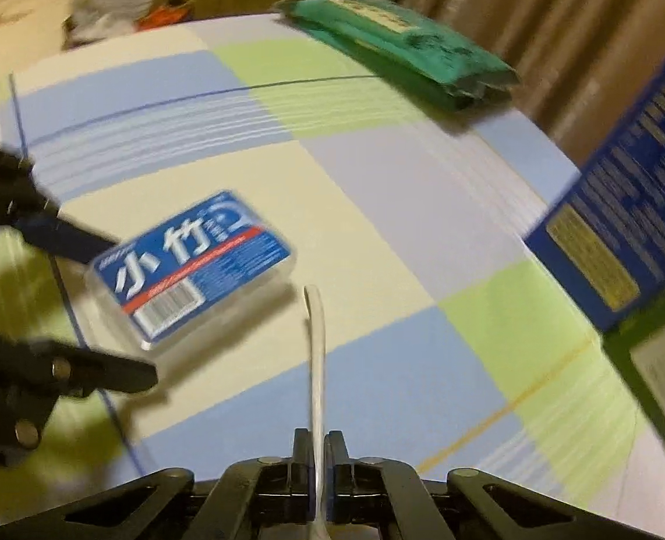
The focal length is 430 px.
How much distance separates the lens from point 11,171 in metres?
0.126

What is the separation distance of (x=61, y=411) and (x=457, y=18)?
1.417m

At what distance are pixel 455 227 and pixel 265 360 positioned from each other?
157mm

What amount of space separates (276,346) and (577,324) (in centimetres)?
20.2

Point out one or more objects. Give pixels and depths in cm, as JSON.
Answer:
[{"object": "white spoon", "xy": [317, 354], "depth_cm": 19.3}]

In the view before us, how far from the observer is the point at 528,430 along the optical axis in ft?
0.656

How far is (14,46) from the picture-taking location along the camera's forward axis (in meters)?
0.769

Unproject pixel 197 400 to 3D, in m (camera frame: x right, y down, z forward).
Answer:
(-0.055, 0.052, 0.165)

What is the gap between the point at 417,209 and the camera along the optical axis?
0.274m

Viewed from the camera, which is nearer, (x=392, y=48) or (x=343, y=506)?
(x=343, y=506)

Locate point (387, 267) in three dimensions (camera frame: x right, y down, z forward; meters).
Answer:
(0.030, -0.002, 0.237)

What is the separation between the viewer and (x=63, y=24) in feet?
2.498

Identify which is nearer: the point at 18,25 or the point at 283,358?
the point at 283,358

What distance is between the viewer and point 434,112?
366mm

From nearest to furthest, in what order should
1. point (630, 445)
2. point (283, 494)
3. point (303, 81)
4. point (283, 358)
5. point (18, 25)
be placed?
point (283, 494) → point (283, 358) → point (630, 445) → point (303, 81) → point (18, 25)

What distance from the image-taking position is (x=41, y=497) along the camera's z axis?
0.397ft

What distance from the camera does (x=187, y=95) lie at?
0.289 meters

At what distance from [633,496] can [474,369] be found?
0.140m
